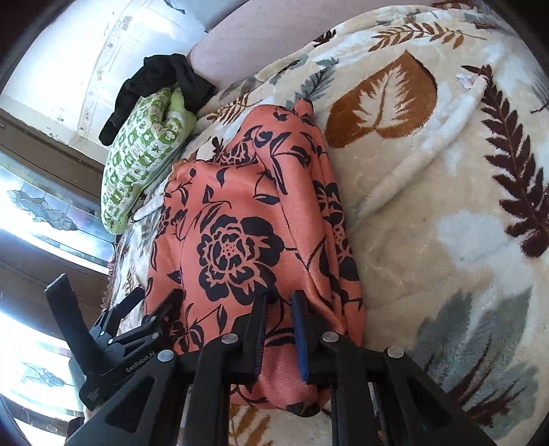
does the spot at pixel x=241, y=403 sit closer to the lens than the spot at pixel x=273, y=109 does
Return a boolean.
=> true
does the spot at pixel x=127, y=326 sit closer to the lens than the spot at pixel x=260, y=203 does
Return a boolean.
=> false
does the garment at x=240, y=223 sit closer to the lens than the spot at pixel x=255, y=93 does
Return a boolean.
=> true
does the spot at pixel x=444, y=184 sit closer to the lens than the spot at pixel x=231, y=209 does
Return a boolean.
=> true
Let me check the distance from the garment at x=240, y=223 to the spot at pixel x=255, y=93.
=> about 0.33 meters
